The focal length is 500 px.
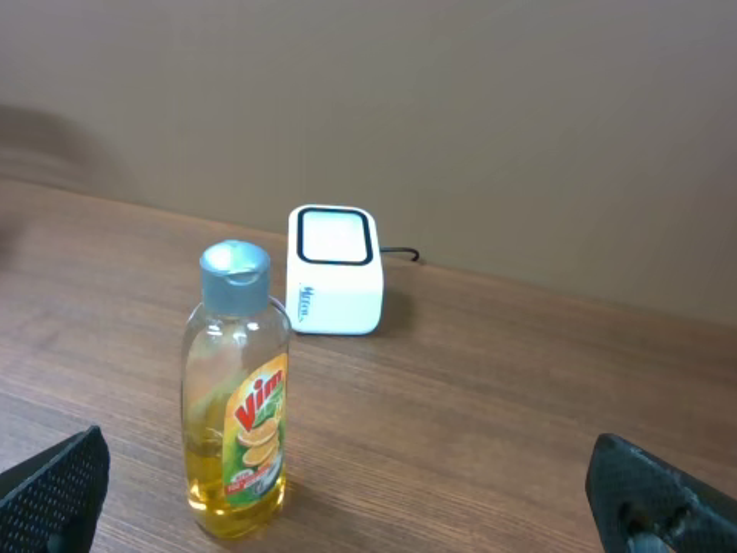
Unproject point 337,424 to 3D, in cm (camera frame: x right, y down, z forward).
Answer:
(-2.4, 10.9, 36.5)

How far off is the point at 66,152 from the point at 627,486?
33.20 inches

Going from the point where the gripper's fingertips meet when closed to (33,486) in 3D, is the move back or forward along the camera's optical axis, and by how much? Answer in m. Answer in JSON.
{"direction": "back", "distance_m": 0.024}

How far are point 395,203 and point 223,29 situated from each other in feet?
0.969

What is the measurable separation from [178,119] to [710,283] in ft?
2.222

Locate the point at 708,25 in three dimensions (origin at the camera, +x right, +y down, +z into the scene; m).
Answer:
(0.316, -0.234, 0.472)

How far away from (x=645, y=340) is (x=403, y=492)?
34.7 centimetres

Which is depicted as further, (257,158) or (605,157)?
(257,158)

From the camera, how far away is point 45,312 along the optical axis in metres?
0.448

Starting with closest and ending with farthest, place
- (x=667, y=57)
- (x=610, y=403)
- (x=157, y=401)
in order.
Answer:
(x=157, y=401) → (x=610, y=403) → (x=667, y=57)

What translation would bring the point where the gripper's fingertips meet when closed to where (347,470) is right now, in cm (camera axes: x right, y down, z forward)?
(-1.0, 9.3, 23.3)

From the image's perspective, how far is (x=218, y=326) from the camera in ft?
0.743

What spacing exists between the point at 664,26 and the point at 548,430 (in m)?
0.395

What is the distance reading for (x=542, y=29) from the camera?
19.98 inches

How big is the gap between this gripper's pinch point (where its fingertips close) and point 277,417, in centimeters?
17.1

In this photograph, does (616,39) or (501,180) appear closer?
(616,39)

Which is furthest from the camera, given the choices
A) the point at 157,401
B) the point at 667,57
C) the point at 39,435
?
the point at 667,57

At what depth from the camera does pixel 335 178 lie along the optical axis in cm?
63.3

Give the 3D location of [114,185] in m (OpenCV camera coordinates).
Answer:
(-0.382, -0.137, 0.728)

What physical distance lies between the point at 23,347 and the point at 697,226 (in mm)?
665

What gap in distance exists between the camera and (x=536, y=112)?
540 millimetres

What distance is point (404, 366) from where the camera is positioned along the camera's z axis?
438 millimetres

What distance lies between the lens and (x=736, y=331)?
1.863 ft

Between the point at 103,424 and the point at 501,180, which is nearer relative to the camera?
the point at 103,424

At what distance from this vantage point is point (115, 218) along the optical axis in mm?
670

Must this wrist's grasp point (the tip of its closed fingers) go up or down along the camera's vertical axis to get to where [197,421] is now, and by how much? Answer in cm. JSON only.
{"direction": "down", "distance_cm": 3.6}

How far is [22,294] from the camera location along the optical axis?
473 millimetres
